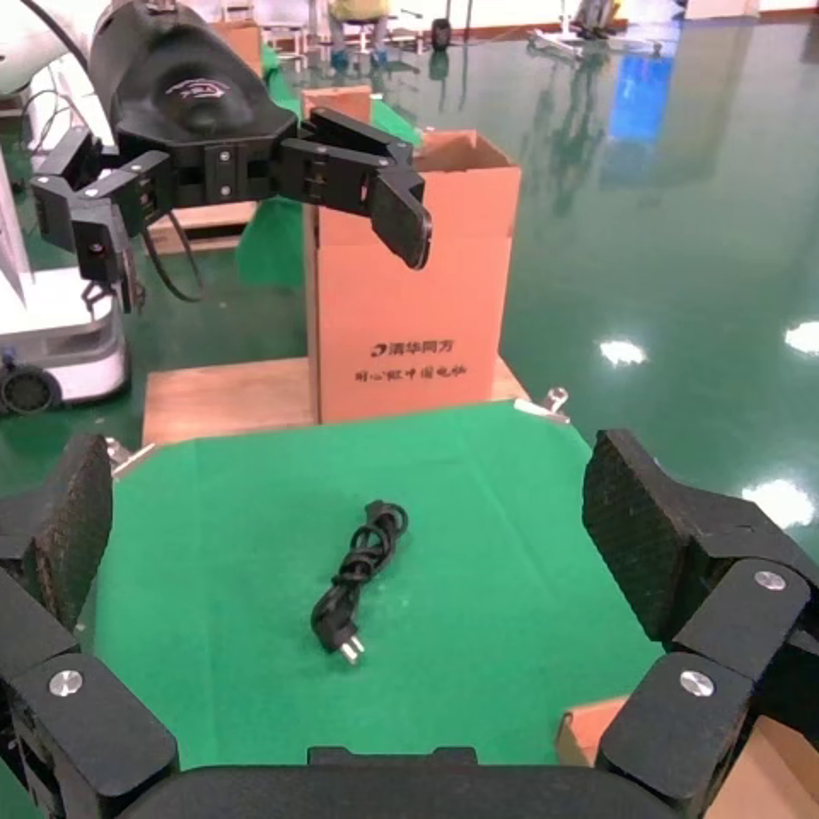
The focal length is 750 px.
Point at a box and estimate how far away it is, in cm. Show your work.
Location: (403, 323)
Edge pixels: (308, 280), (507, 271)
Size in pixels = √((507 − 308)² + (280 − 271)²) = 199 px
Physical size ≈ 39.9 cm
Depth = focal length × physical size / size in pixels = 750 × 39.9 / 199 = 150.4 cm
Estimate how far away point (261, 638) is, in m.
0.684
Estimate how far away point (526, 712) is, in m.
0.614
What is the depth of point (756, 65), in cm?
476.6
